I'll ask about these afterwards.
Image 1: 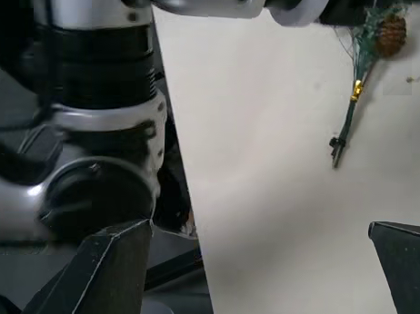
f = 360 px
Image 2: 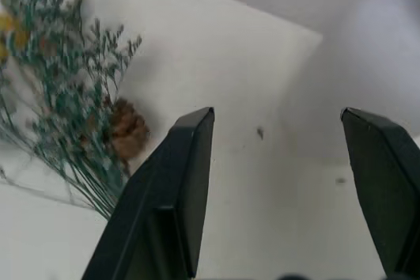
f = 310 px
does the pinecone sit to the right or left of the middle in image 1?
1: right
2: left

1

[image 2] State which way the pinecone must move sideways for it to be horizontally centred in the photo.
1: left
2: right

2

